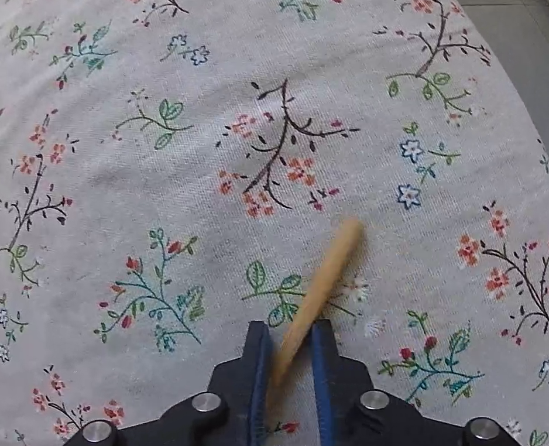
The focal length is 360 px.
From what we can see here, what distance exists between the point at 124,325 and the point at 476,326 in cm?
14.3

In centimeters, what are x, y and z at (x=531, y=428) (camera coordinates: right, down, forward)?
(11.7, 9.3, 11.3)

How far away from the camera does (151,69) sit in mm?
148

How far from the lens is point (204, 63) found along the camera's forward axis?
5.73 inches

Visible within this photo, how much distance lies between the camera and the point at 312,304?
12.4 centimetres

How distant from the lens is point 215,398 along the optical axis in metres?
0.078

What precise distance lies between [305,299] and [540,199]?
11.2cm

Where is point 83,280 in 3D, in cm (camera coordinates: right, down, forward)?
(-8.3, 2.4, 13.8)

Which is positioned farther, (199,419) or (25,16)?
(25,16)

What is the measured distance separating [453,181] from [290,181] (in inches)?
2.58

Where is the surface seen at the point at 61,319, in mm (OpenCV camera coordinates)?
(-96, 42, 137)

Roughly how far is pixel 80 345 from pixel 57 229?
52 mm

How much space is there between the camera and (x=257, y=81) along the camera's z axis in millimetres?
142

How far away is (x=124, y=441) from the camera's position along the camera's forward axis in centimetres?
6.7

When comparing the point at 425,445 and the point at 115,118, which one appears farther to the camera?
the point at 115,118

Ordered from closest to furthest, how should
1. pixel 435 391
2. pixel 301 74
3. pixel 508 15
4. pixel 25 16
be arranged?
pixel 435 391 → pixel 301 74 → pixel 25 16 → pixel 508 15

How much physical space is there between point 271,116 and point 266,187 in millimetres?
30

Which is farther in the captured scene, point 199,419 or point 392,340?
point 392,340

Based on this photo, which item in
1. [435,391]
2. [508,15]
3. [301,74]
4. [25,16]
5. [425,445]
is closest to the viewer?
[425,445]

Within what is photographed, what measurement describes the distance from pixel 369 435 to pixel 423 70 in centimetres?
14.0

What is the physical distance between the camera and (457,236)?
12.8 centimetres

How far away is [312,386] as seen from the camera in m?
0.125

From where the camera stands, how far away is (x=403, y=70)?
138mm
